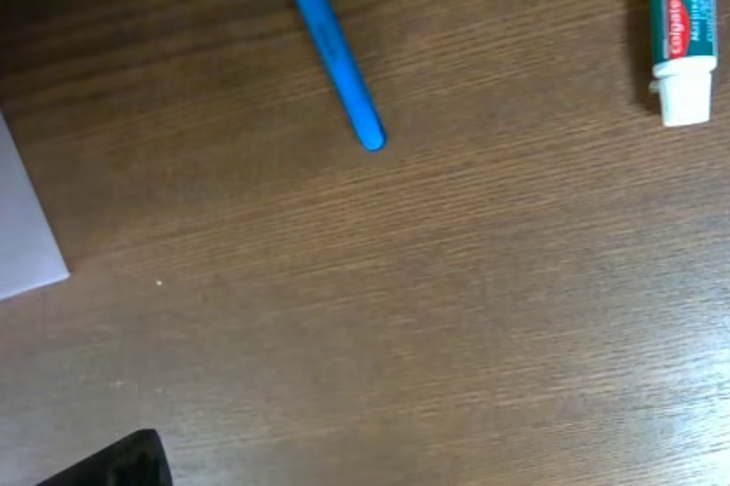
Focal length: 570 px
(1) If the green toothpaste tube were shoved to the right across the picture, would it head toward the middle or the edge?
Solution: the edge
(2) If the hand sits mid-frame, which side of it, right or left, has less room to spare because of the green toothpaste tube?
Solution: right
